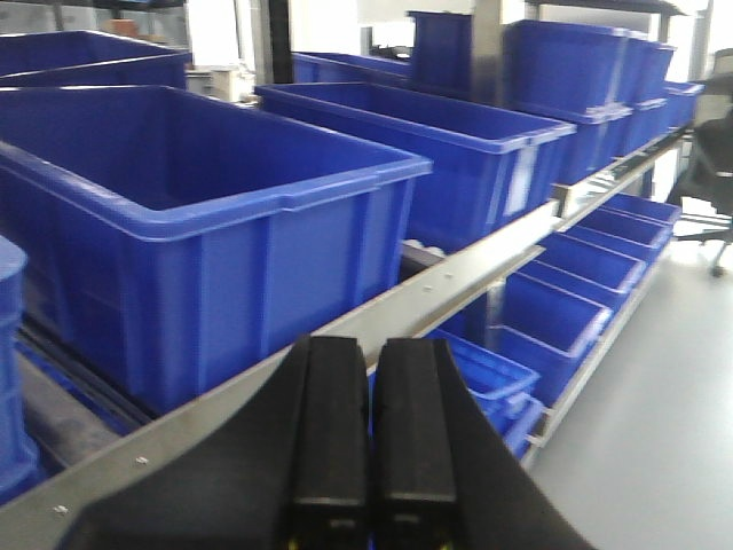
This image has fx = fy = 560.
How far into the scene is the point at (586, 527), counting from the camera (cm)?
The depth is 134.5 centimeters.
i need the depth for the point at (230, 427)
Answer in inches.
It's roughly 3.4 inches from the lens.
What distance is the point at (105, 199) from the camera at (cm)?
I'd say 38.9 centimeters.
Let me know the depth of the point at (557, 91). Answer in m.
I'd say 1.061 meters.
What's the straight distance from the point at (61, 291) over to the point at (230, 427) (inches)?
About 18.9 inches, straight-line.
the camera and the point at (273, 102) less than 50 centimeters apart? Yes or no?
No
